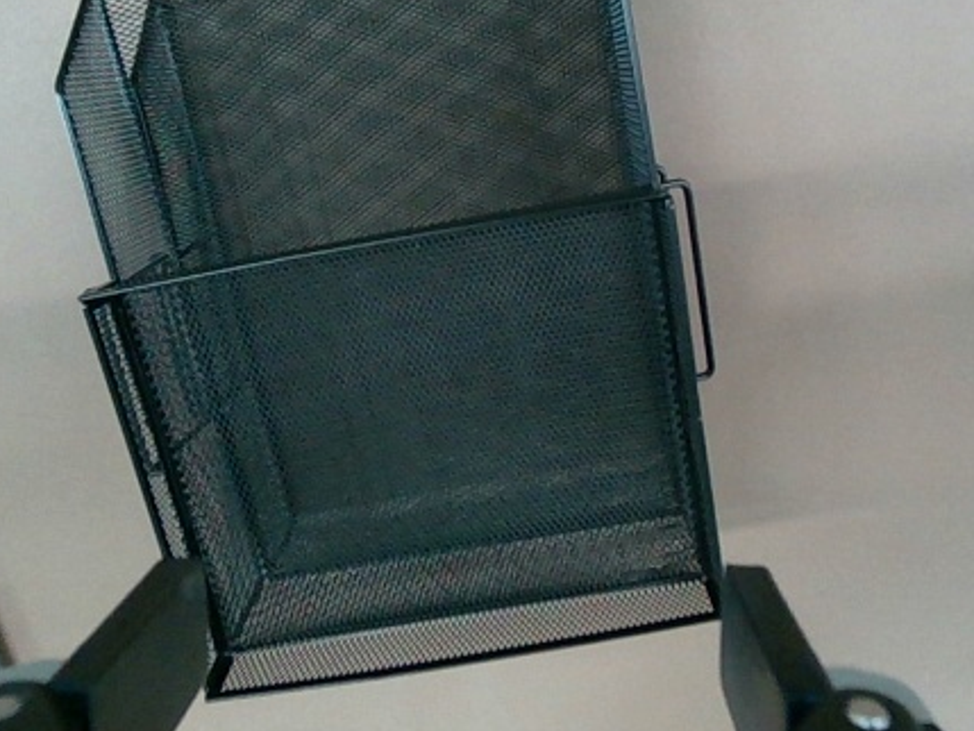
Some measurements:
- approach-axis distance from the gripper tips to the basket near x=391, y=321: 358mm
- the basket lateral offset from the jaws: left: 68mm
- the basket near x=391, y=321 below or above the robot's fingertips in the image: above
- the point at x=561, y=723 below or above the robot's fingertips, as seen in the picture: below
